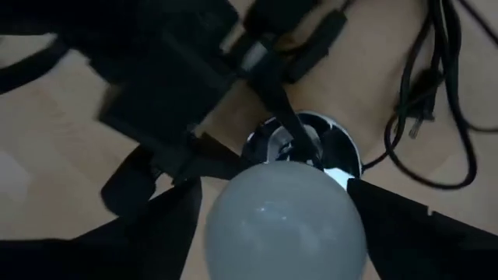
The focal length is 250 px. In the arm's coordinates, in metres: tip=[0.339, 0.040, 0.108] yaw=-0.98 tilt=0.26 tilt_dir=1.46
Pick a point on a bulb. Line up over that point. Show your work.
Bulb: at (284, 229)
Spot straight below the gripper: (274, 184)
Gap right in the image ≈ 0.006 m
Gap up in the image ≈ -0.005 m
Image right, in the arm's axes = (cos(yaw), sin(yaw)) = (cos(-0.98), sin(-0.98)) = (0.557, -0.830)
Image up, in the arm's axes = (-sin(yaw), cos(yaw)) = (0.830, 0.557)
Move = gap right · image right + gap up · image up = 0.006 · (0.557, -0.830) + (-0.005) · (0.830, 0.557) = (-0.001, -0.008) m
Goal = tip + move = (0.339, 0.040) + (-0.001, -0.008) = (0.338, 0.032) m
Distance to move = √((-0.001)² + (-0.008)²) = 0.008 m
Lined up to begin with (within 0.02 m)? 0.008 < 0.02, so yes
